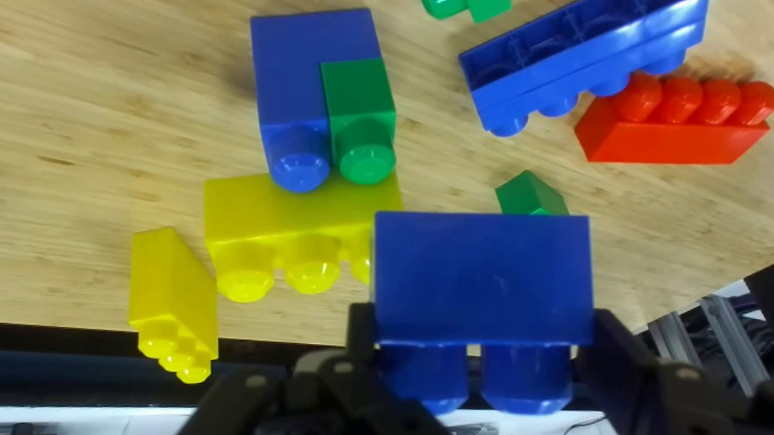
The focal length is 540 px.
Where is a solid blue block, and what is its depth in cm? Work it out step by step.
Position in the image: (480, 275)
Endpoints: (374, 278), (591, 279)
Size in the image = √((591 - 374)² + (279 - 278)²) = 217 px
Actual size ≈ 6.2 cm
Depth = focal length × actual size / size in the image = 540 × 6.2 / 217 = 15.4 cm
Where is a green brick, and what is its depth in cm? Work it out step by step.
Position in the image: (361, 108)
Endpoints: (354, 61), (370, 183)
Size in the image = √((370 - 354)² + (183 - 61)²) = 123 px
Actual size ≈ 6.0 cm
Depth = focal length × actual size / size in the image = 540 × 6.0 / 123 = 26.3 cm
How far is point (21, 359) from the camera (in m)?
0.578
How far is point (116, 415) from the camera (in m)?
0.616
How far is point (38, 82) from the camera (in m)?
0.290
